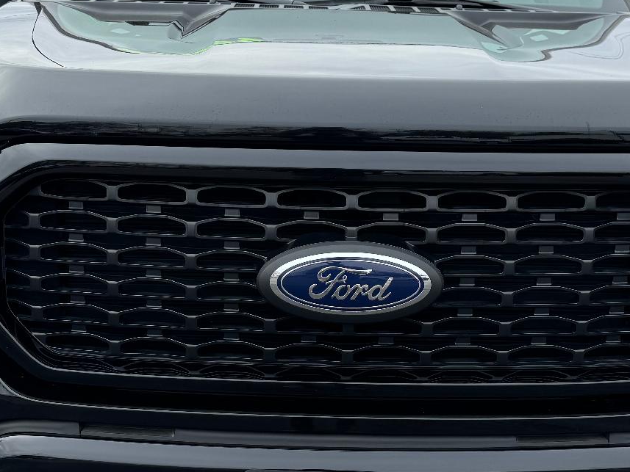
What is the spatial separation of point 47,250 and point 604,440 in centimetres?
98

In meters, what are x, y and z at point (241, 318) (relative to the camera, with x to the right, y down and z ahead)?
(-0.12, 0.14, 1.71)

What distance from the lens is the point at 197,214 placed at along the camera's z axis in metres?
1.66

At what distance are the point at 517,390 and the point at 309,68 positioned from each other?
2.14ft

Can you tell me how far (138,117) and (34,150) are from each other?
0.18 metres

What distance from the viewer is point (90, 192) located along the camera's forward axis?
1.68 m

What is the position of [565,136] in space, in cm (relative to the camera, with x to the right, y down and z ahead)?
(40, -16, 164)

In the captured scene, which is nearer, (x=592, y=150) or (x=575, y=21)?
(x=592, y=150)

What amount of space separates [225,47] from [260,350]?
0.59 metres

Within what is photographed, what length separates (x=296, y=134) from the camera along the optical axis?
1.63 m

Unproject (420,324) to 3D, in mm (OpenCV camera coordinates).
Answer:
(175, 146, 1707)

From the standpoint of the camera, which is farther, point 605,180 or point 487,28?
point 487,28

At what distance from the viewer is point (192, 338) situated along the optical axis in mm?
1719

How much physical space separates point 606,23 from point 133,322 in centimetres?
141

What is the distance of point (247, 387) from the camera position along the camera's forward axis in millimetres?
1716

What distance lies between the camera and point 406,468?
65.6 inches

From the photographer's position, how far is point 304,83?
169 centimetres

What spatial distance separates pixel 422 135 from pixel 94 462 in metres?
0.75

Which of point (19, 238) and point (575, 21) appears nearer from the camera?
point (19, 238)

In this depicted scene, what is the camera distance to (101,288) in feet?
5.61

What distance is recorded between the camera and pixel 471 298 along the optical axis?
1.69m
